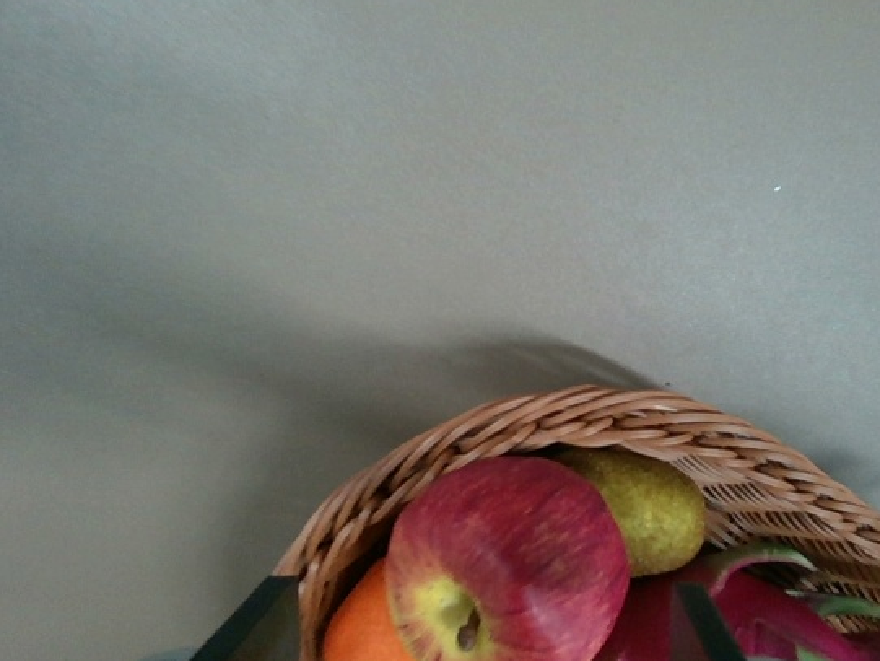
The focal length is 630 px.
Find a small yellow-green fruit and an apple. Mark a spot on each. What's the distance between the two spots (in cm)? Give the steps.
Small yellow-green fruit: pixel (656, 503), depth ≈ 22.2 cm
Apple: pixel (508, 567), depth ≈ 16.4 cm
Offset in the image plane ≈ 5.1 cm
Depth offset = 22.2 - 16.4 = 5.8 cm
Total distance = √(offset in the image plane² + depth offset²) = √(5.1² + 5.8²) = 7.7 cm
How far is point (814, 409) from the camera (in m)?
0.290
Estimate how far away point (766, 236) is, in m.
0.265
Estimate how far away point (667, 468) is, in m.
0.234
